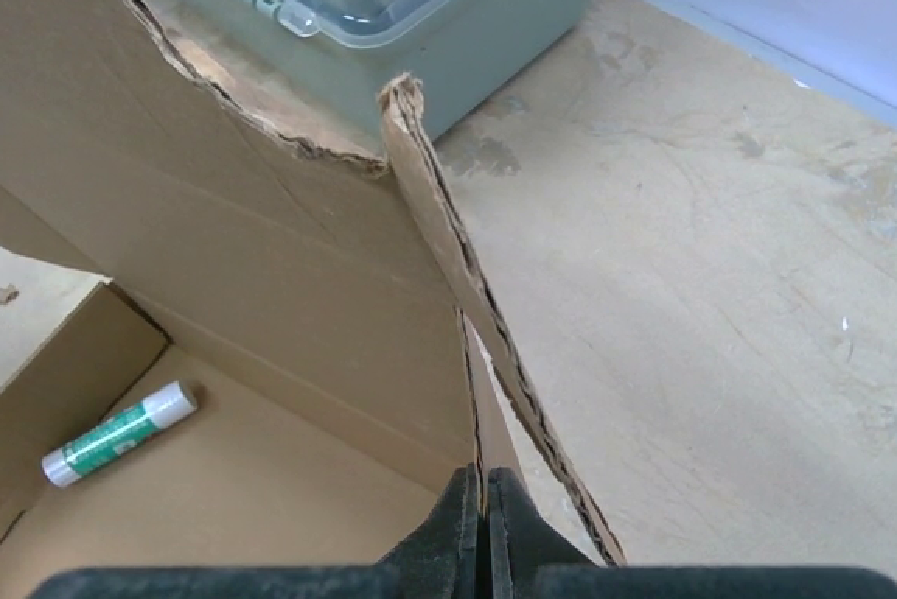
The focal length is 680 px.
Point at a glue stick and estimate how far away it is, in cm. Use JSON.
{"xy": [168, 405], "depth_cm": 36.5}
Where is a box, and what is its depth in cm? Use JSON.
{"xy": [296, 296], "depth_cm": 18.8}
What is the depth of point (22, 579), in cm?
34.8
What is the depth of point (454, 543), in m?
0.093
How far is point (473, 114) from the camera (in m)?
0.470
